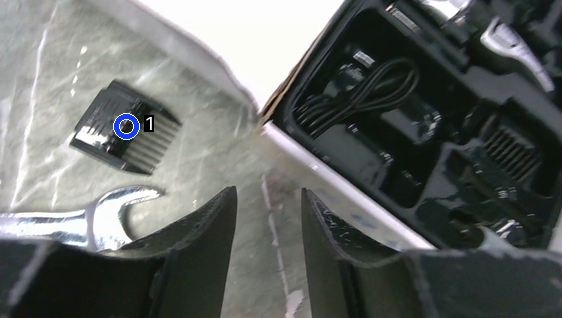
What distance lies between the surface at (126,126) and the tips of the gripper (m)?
0.103
